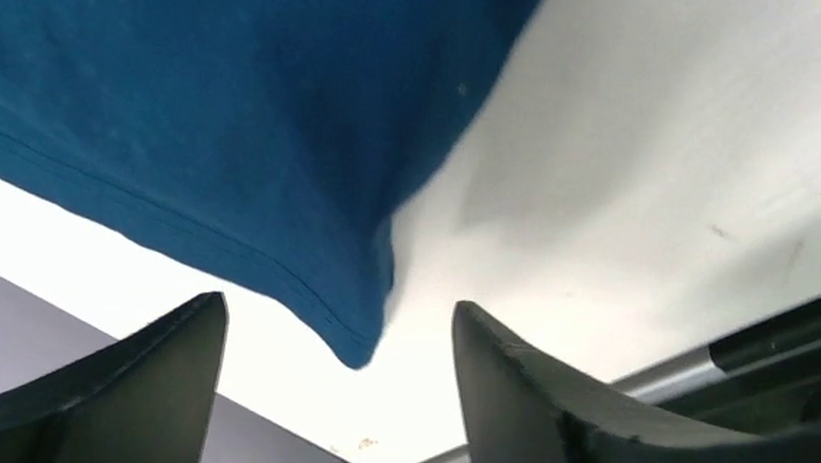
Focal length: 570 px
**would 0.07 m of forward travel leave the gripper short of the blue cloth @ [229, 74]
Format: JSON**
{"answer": false}

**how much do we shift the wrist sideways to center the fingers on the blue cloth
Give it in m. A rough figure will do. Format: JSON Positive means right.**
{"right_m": -0.03}

